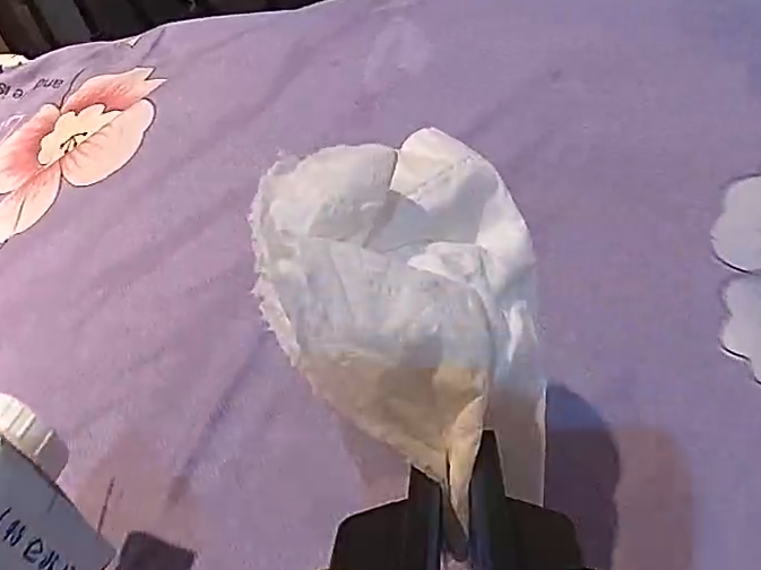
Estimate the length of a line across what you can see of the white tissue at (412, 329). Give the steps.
Actual size ≈ 4.9 cm
Opposite edges: (287, 355), (536, 305)
Size in pixels = √((536 − 287)² + (355 − 305)²) = 254 px
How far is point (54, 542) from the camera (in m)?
0.133
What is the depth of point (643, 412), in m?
0.196
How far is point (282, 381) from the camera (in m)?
0.234
